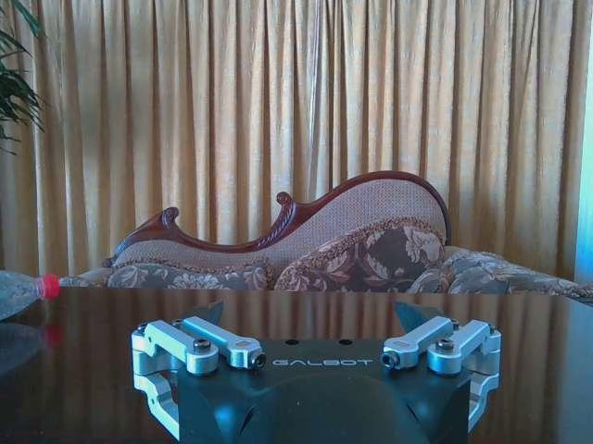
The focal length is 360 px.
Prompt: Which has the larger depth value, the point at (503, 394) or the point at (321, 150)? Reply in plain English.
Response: The farther one is the point at (321, 150).

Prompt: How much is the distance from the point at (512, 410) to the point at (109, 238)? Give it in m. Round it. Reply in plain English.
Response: Just about 2.5 m.

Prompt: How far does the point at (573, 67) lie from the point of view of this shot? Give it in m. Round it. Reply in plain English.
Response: Maybe 2.2 m.

